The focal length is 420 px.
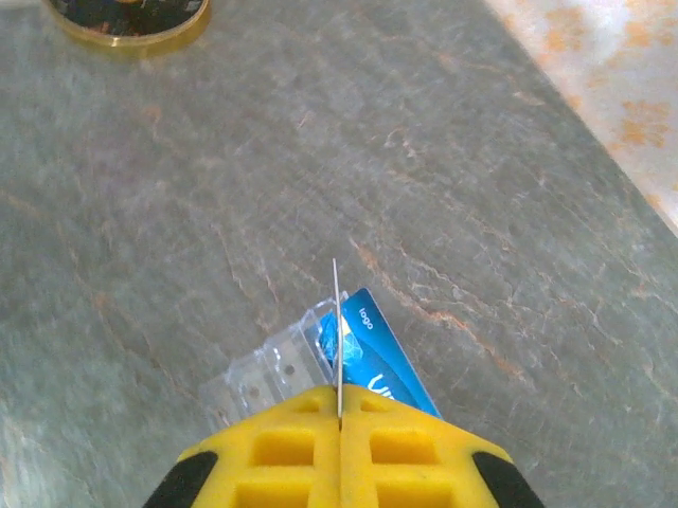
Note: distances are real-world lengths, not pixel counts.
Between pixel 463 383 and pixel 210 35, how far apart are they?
41.8 cm

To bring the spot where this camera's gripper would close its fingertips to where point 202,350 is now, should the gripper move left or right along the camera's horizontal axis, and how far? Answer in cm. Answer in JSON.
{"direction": "left", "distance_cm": 10.3}

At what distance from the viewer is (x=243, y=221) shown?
349 mm

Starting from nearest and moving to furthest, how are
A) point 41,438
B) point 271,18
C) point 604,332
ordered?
point 41,438
point 604,332
point 271,18

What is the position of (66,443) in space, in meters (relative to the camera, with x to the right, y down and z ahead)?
(-0.180, 0.125, 0.266)

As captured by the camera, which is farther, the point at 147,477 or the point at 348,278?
the point at 348,278

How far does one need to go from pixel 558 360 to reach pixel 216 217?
310mm

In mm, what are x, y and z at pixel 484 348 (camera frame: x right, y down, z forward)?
(115, 80, 337)

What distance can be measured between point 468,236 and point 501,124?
150 mm

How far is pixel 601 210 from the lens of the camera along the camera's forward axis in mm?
417

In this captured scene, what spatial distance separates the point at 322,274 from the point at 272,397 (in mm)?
103

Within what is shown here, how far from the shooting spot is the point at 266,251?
1.120 feet

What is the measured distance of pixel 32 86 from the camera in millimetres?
372

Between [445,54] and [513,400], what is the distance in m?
0.377

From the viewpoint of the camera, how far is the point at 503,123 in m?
0.445

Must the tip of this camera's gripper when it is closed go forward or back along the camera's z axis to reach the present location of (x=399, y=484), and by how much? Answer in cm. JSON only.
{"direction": "back", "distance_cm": 3.4}

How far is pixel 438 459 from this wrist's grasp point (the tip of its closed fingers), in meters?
0.032

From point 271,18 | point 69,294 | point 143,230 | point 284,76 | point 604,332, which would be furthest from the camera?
point 271,18

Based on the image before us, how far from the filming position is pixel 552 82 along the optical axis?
485mm

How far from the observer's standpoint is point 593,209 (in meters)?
0.415

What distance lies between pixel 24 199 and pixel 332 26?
34.9 cm

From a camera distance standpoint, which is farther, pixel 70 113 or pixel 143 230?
pixel 70 113

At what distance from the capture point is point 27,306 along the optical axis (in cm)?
29.6

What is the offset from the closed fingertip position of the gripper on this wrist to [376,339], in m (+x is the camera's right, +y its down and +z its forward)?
(0.017, 0.012, 0.127)

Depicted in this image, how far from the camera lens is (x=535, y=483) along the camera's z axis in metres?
0.300

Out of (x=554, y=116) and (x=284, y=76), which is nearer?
(x=284, y=76)

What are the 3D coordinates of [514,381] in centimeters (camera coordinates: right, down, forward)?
(13.7, 10.5, 32.9)
